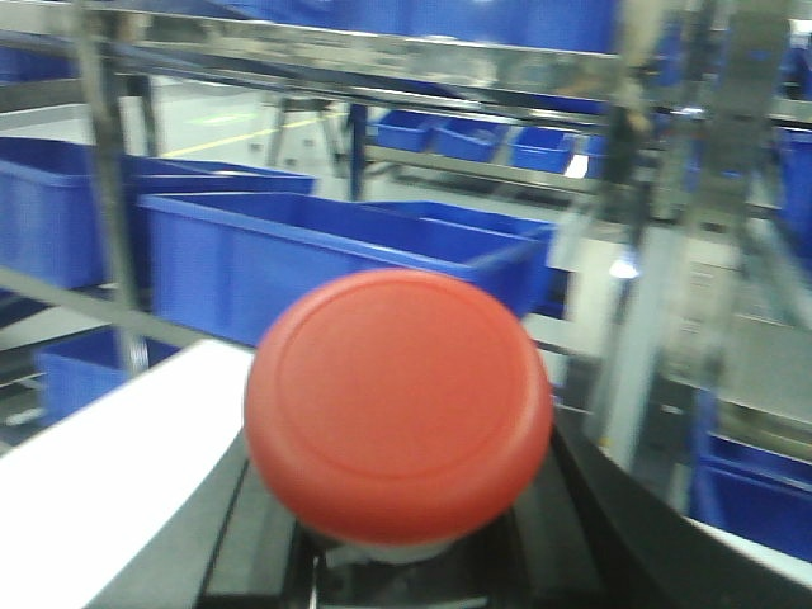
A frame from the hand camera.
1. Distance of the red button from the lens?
3.0 inches
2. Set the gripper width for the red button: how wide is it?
1.5 inches
